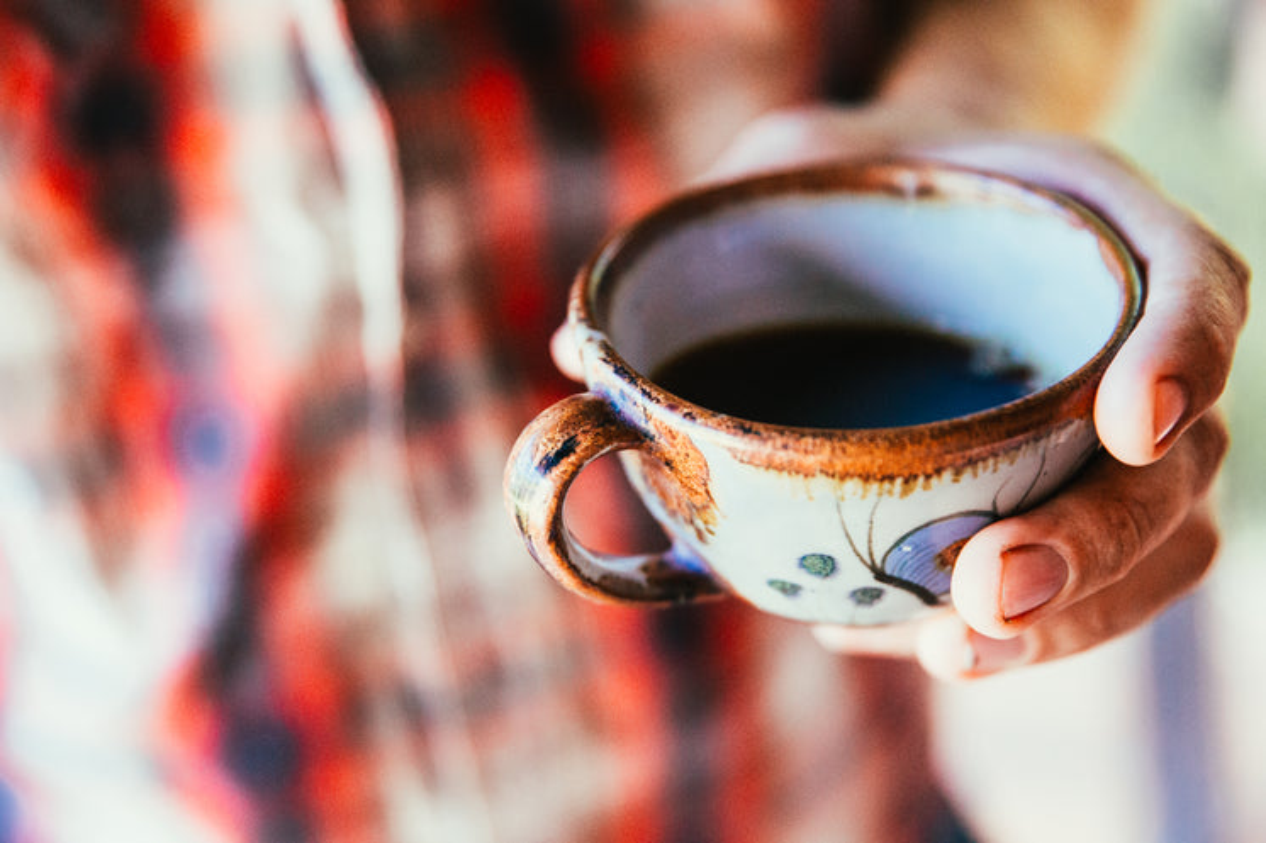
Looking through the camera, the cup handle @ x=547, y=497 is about 0.275 metres away.
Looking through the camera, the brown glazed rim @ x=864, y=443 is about 0.260 metres away.
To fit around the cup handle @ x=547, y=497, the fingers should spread 0.027 metres.
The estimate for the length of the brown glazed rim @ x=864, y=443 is 0.091 metres.
